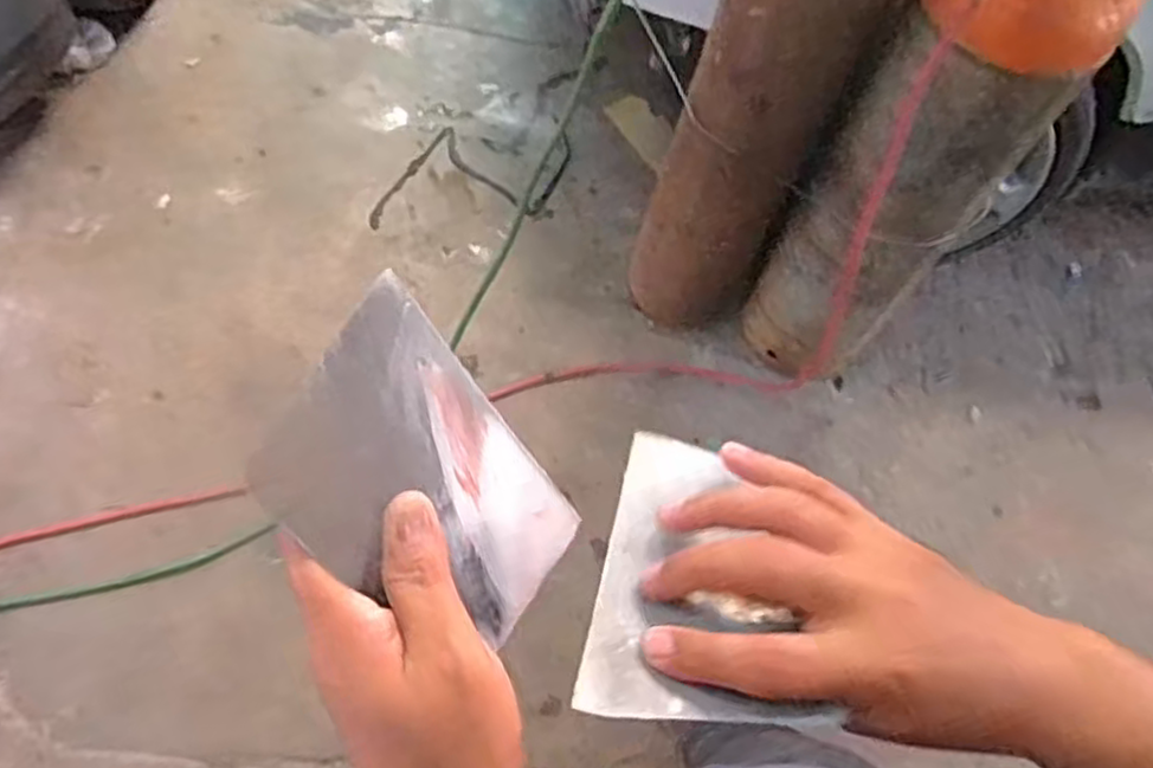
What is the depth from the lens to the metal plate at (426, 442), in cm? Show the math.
Opposite edges: (309, 381), (561, 558)
True size parallel to the image plane ≈ 11.5 cm
Size in the image = √((561 − 309)² + (558 − 381)²) = 308 px
Focal length ≈ 850 px
Distance from the camera = focal length × true size ÷ size in the image = 850 × 11.5 ÷ 308 = 31.7 cm
